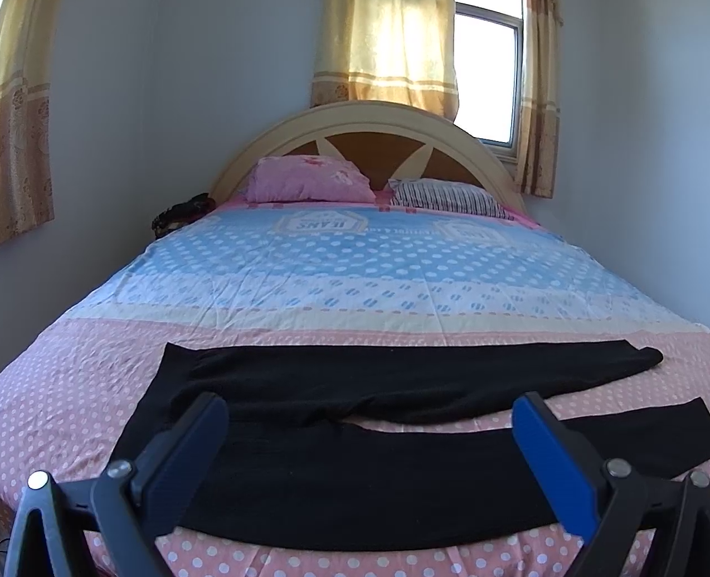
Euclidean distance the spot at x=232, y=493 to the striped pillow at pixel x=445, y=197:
163.3 cm
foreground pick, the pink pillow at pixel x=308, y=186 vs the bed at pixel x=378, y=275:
the bed
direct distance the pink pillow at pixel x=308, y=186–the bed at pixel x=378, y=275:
87.9 cm
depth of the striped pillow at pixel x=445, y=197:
164.9 cm
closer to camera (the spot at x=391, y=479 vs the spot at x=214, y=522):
the spot at x=214, y=522
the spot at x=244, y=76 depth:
170.2 cm
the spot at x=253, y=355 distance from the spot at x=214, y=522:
26.6 cm
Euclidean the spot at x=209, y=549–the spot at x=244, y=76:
219.1 cm
